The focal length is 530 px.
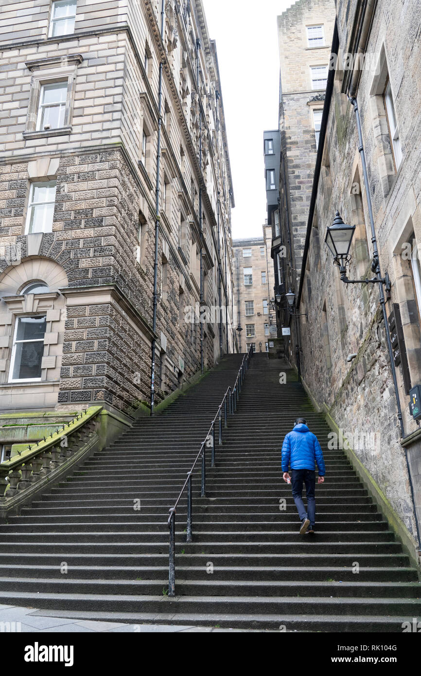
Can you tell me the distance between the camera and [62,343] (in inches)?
562

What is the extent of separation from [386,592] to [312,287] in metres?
11.8

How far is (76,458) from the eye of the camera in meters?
11.6

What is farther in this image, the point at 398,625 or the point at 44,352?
the point at 44,352

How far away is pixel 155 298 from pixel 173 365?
12.2ft

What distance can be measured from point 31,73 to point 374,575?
1726cm

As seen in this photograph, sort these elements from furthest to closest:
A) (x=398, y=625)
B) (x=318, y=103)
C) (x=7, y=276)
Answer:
(x=318, y=103) → (x=7, y=276) → (x=398, y=625)

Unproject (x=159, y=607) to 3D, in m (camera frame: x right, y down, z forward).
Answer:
(-0.58, 3.06, 6.05)

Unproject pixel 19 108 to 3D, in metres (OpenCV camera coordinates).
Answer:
(-5.96, -7.18, 16.64)

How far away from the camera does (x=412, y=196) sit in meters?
6.16

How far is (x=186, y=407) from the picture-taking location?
1778 centimetres

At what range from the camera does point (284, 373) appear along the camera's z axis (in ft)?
78.5

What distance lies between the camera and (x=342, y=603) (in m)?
5.86

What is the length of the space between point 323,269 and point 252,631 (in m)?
10.4

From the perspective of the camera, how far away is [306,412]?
1520cm

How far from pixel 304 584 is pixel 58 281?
11.0 meters

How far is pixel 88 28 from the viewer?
1712cm

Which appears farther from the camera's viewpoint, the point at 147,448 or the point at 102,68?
the point at 102,68

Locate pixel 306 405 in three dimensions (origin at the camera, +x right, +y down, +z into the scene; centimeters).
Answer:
(306, 214, 1691)

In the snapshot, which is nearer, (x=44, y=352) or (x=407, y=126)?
(x=407, y=126)

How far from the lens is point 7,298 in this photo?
48.4 ft

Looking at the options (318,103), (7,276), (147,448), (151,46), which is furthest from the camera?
(318,103)
